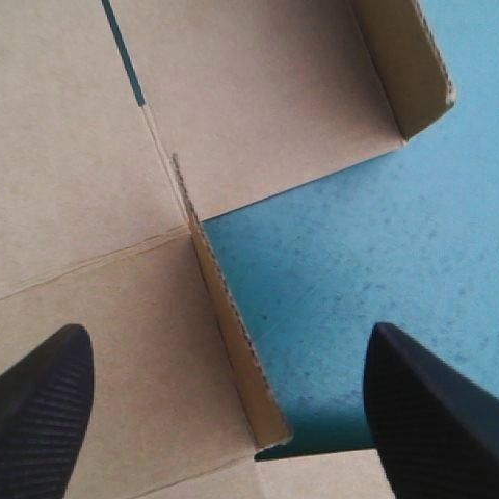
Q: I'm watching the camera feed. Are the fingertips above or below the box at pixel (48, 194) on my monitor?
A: below
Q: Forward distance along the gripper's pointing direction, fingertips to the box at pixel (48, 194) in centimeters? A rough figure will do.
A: 13 centimeters
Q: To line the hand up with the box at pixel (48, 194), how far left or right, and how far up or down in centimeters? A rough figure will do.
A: 8 centimeters left, then 0 centimeters up
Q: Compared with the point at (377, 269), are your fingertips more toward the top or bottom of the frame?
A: bottom
